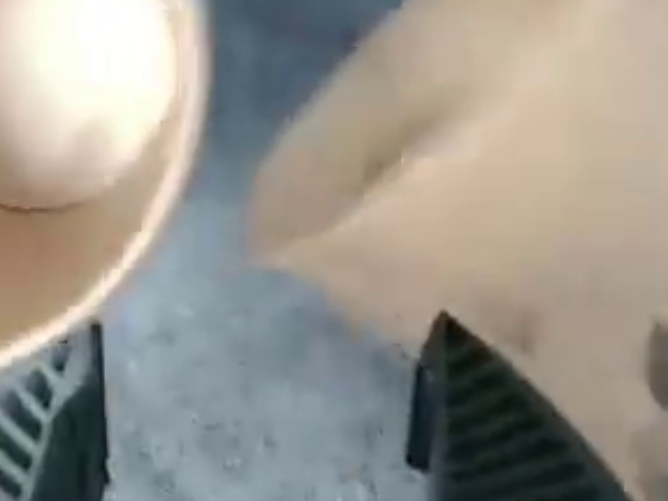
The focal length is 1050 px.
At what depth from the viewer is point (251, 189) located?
0.206 meters

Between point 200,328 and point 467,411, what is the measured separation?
10.0cm

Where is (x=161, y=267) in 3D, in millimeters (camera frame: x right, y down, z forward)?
(-33, 3, 203)

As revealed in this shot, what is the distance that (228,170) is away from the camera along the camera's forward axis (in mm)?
209

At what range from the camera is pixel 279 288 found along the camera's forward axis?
0.205 metres

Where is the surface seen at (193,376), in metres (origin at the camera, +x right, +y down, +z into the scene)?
(-0.028, 0.025, 0.207)

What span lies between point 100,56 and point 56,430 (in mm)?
99

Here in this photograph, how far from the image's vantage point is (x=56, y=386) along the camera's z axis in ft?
0.375

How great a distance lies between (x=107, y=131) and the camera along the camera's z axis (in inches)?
7.60

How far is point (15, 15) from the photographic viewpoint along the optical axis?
187mm

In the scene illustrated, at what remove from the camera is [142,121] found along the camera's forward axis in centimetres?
19.3

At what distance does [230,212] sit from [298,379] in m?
0.035

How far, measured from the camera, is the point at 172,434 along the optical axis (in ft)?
0.686

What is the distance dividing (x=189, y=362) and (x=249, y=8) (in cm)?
7.0

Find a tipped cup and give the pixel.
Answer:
(611,189)
